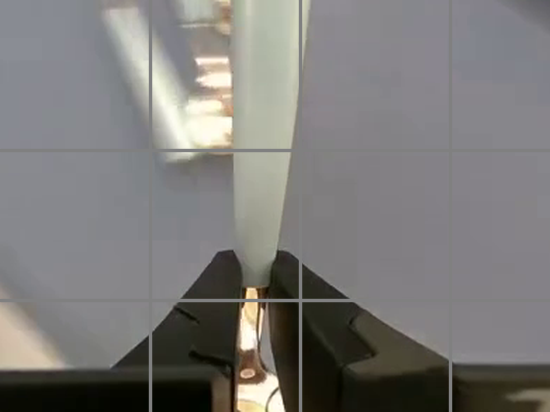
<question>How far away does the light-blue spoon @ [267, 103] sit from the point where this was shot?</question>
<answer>8.5 cm, roughly.</answer>
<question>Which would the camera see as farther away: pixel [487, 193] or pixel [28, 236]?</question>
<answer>pixel [28, 236]</answer>
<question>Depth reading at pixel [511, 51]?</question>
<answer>Estimated at 21.3 cm.</answer>
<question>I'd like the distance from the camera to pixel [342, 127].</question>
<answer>That's 22.3 cm.</answer>
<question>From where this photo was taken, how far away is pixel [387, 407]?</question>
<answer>Its depth is about 5.1 cm.</answer>
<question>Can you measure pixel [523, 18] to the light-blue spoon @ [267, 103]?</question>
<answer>roughly 18.0 cm</answer>
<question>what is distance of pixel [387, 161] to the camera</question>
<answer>Estimated at 22.0 cm.</answer>
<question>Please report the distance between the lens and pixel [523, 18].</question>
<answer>It's roughly 21.2 cm from the lens.</answer>
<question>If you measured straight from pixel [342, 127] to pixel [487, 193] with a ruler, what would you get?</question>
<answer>Looks like 7.0 cm.</answer>
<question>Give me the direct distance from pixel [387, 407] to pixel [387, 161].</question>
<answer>17.9 cm</answer>
